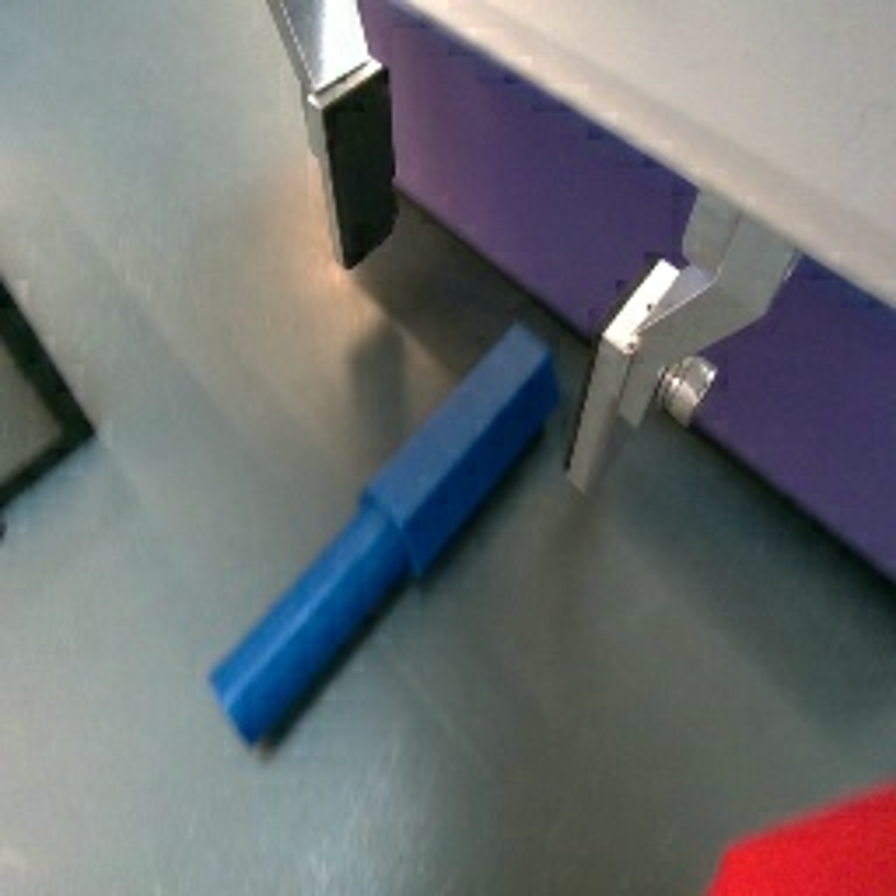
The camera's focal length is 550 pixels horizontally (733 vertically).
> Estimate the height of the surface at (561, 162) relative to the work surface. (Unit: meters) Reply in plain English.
Its height is 0.041 metres.
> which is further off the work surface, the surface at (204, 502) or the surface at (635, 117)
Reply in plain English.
The surface at (635, 117) is higher.
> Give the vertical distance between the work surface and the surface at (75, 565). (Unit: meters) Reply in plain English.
Its height is 0.000 metres.
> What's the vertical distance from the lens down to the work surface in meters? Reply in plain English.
It's 0.126 metres up.
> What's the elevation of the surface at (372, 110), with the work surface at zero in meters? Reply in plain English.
It's 0.042 metres up.
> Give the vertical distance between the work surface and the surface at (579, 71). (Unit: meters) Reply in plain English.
Its height is 0.090 metres.
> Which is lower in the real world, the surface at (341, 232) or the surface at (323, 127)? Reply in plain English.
The surface at (341, 232) is lower.
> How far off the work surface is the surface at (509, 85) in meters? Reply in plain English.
It's 0.050 metres up.
